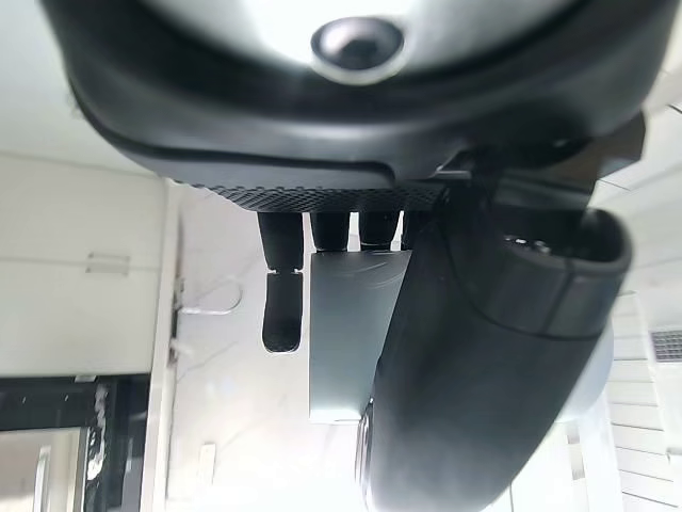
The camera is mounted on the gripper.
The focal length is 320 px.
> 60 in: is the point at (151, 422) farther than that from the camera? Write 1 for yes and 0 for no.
0
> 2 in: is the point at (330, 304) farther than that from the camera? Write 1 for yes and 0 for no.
1
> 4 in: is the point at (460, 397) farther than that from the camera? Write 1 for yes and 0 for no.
0
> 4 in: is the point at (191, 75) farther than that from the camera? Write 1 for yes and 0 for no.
0
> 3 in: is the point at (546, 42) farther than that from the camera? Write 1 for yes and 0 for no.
0
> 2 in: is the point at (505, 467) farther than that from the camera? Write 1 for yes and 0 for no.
1
